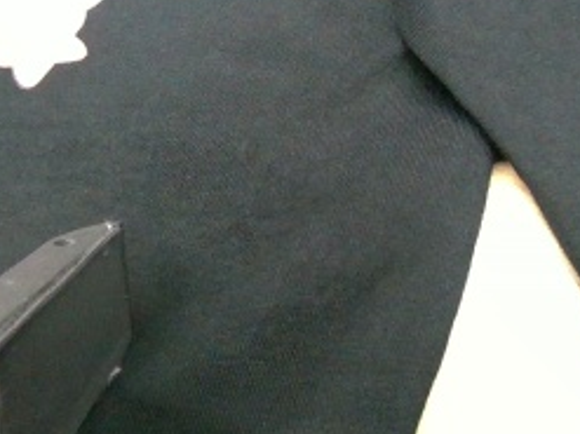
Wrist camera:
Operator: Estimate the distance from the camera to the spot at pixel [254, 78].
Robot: About 0.109 meters from the camera.
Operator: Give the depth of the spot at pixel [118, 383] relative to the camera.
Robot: Roughly 0.084 meters from the viewpoint.
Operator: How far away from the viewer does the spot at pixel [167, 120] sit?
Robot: Maybe 0.103 meters.
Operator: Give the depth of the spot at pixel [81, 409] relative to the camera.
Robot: It's about 0.074 meters away.
